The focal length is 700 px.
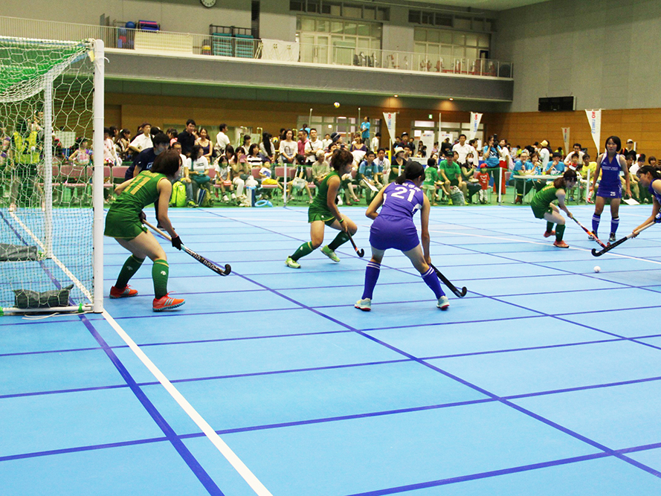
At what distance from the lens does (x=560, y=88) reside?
36486 mm

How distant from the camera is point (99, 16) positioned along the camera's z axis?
3102 cm

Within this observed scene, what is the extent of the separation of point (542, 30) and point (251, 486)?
38.0m

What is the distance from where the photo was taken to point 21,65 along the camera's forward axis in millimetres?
7899

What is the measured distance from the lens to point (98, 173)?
620 centimetres

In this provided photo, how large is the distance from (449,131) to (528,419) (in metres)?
36.7

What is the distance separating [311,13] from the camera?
3542cm

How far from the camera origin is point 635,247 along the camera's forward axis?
12295mm

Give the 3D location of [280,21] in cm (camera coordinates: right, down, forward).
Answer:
(-246, -1118, 3443)

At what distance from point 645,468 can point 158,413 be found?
2.70m

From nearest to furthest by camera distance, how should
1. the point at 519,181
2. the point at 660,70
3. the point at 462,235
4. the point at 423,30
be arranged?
the point at 462,235 < the point at 519,181 < the point at 660,70 < the point at 423,30

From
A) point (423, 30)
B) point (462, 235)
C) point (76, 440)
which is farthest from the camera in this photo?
point (423, 30)

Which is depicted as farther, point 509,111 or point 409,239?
point 509,111

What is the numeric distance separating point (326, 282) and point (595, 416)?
14.9 ft

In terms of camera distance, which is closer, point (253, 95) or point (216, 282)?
point (216, 282)

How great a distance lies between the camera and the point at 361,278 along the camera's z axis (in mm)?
8716

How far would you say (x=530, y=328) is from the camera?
6.38 m

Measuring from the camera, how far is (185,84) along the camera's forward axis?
106 ft

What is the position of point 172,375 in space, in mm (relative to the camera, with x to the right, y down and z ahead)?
(-1095, 884, 4834)

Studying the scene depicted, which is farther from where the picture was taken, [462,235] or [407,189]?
[462,235]

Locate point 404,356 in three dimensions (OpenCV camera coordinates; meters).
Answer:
(0.58, 0.85, 5.43)

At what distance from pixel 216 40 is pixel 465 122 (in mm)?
15684

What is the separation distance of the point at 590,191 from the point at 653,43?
13212 mm
